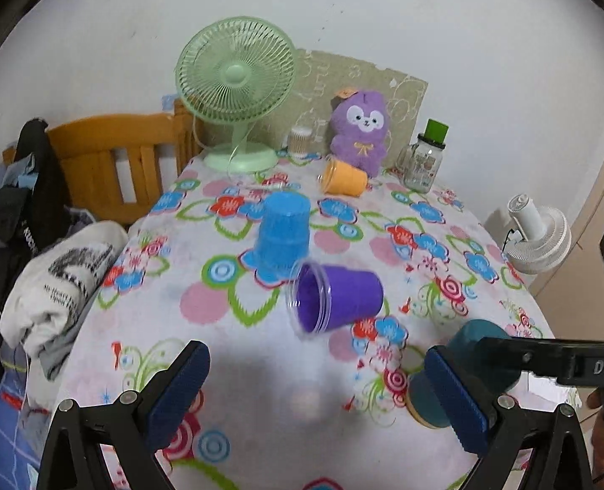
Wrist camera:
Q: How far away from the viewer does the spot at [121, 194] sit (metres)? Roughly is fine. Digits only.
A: 0.69
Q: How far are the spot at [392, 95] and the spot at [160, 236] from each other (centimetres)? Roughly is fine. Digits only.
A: 63
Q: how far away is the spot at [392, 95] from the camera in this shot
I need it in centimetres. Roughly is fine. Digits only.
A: 58
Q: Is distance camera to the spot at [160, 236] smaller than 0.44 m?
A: yes
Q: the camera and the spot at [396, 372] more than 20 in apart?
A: no
